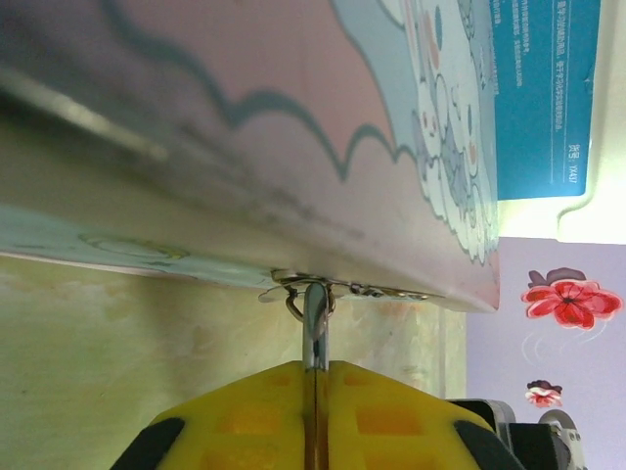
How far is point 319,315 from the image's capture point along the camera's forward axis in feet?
0.268

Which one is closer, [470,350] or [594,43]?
[594,43]

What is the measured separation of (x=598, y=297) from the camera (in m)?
0.543

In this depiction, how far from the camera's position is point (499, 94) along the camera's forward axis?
0.688 feet

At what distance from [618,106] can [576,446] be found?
16.6 centimetres

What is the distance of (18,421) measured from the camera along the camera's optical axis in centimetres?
7.2

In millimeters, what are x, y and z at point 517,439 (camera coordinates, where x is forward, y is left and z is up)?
(166, -90, -89)

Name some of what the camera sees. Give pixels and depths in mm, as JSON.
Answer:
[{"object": "grey shackle", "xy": [315, 328], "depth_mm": 81}]

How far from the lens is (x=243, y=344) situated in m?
0.129

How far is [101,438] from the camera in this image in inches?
3.37

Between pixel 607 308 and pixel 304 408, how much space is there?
62.9 centimetres

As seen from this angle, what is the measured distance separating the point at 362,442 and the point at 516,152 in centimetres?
22.7

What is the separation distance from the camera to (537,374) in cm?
55.0

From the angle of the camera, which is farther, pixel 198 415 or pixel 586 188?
pixel 586 188

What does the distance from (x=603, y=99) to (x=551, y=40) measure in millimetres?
43

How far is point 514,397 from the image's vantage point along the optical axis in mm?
554

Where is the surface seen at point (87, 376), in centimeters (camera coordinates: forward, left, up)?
(8.4, 5.0, -3.1)

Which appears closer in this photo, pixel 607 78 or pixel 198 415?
pixel 198 415
